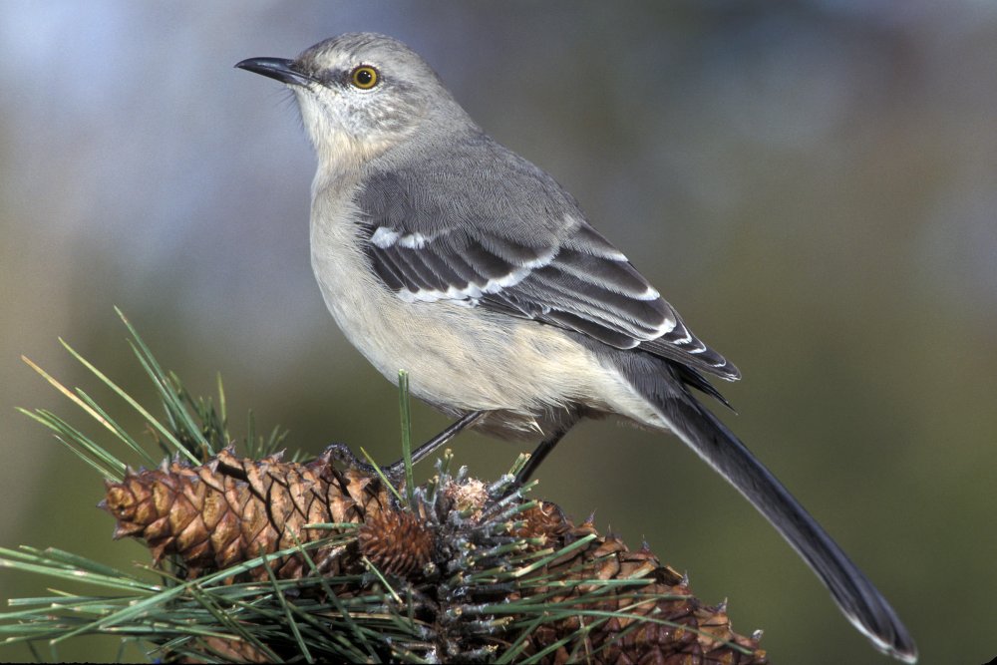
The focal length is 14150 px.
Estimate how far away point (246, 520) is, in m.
2.98
